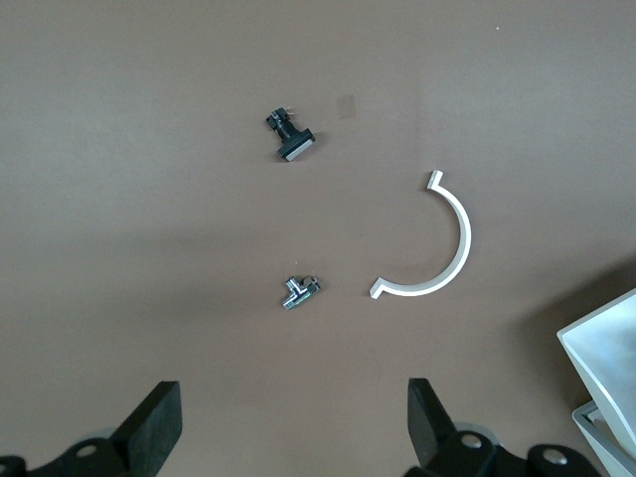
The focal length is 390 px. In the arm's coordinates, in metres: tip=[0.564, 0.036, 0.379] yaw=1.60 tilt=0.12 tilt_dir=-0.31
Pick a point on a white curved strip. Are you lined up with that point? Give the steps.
White curved strip: pixel (383, 285)
Where the gripper would land: (324, 232)
Error right in the image: about 0.082 m
Error up in the image: about -0.076 m
Image right, in the arm's axes = (cos(yaw), sin(yaw)) = (cos(1.60), sin(1.60)) = (-0.029, 1.000)
Image up, in the arm's axes = (-sin(yaw), cos(yaw)) = (-1.000, -0.029)
Move = error right * image right + error up * image up = 0.082 * (-0.029, 1.000) + (-0.076) * (-1.000, -0.029) = (0.074, 0.084) m
Target = tip + move = (0.564, 0.036) + (0.074, 0.084) = (0.638, 0.120) m
Distance to move = sqrt(0.074^2 + 0.084^2) = 0.112 m
Lined up (within 0.02 m)? 0.112 >= 0.02, so no
